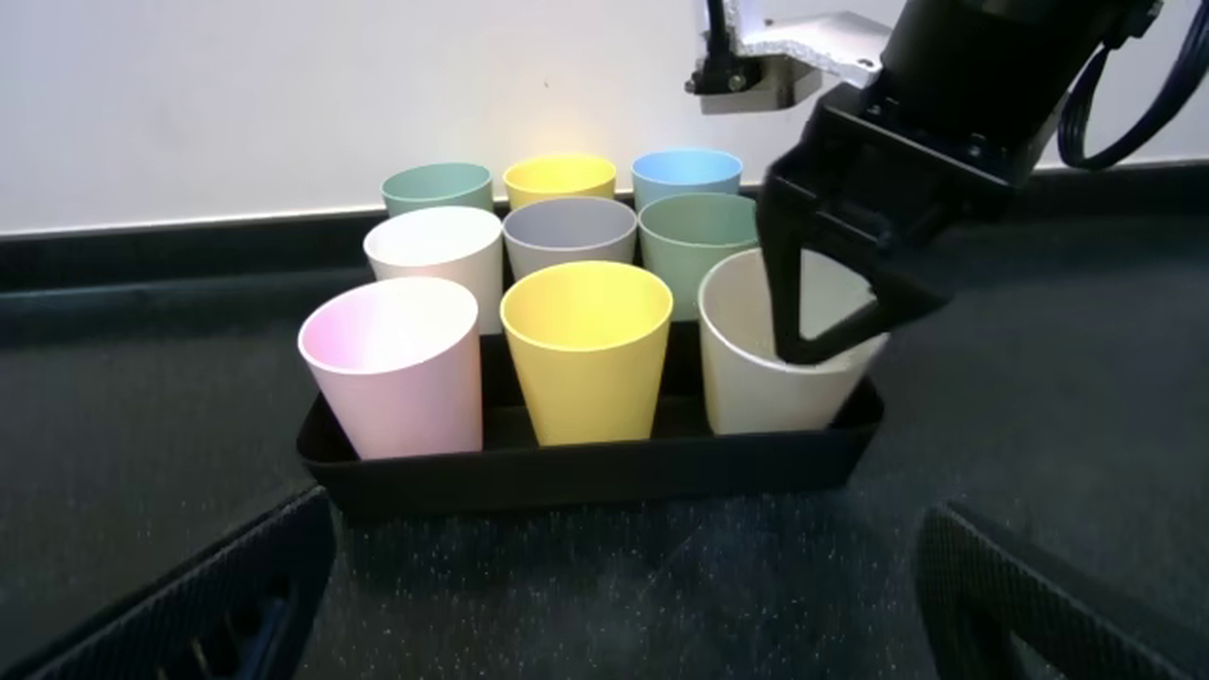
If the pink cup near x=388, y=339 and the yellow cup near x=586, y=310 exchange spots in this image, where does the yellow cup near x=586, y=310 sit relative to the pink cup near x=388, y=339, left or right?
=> Left.
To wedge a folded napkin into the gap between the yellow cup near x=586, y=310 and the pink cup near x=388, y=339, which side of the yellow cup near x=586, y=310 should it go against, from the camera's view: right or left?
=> Left.
